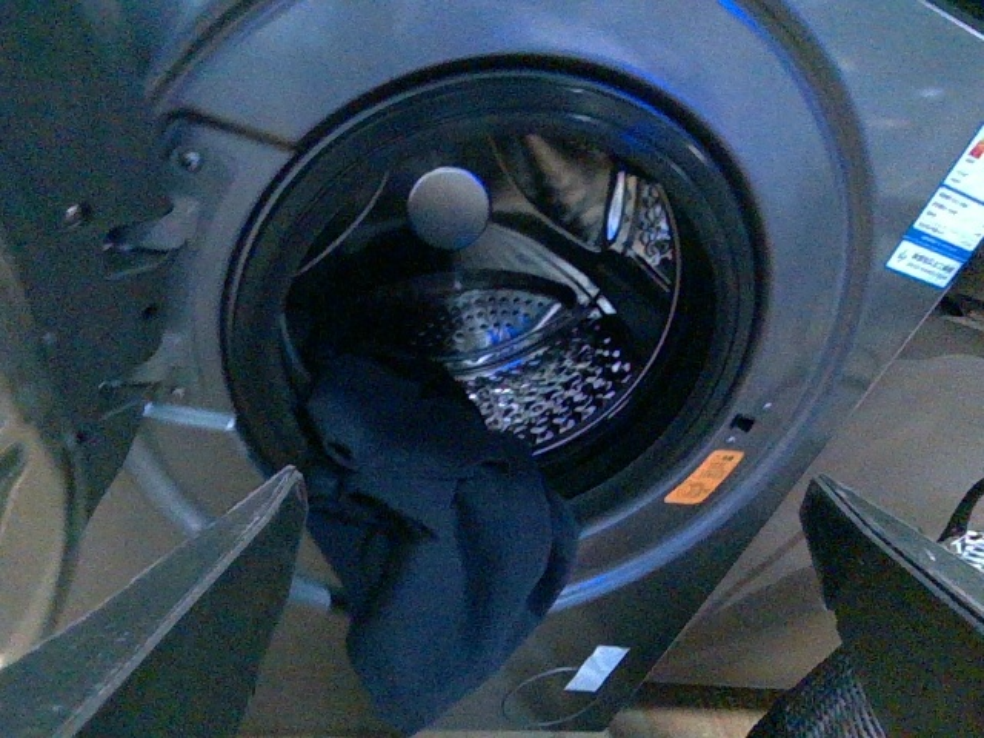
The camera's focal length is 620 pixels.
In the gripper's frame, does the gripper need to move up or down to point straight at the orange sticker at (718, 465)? down
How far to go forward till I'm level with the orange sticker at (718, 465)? ~318 millimetres
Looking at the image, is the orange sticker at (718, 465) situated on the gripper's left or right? right
